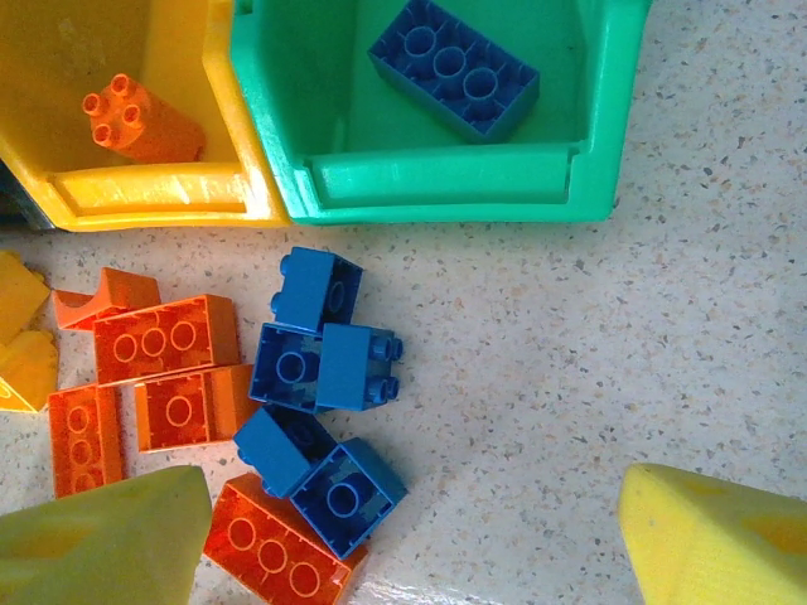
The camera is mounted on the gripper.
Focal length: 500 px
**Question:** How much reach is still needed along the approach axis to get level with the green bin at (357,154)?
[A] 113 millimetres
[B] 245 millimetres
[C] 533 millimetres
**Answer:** [A] 113 millimetres

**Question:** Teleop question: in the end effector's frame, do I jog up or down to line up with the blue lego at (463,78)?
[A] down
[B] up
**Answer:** [B] up

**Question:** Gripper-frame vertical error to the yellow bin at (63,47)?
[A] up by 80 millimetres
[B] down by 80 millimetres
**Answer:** [A] up by 80 millimetres

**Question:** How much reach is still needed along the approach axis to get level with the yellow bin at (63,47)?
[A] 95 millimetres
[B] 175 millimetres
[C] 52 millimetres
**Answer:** [B] 175 millimetres

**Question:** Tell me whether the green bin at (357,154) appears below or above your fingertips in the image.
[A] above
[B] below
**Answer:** [A] above

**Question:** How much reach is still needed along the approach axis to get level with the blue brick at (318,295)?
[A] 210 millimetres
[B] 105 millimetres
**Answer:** [B] 105 millimetres

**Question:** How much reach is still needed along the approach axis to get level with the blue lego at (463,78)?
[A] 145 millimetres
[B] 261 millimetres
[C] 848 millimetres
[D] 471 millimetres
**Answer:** [A] 145 millimetres

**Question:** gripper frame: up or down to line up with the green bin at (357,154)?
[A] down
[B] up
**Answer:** [B] up

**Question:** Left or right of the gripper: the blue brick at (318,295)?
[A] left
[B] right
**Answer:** [A] left

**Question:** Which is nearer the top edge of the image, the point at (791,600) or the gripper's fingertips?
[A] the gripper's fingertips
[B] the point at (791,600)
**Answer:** [A] the gripper's fingertips

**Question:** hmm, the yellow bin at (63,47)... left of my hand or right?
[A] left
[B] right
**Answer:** [A] left

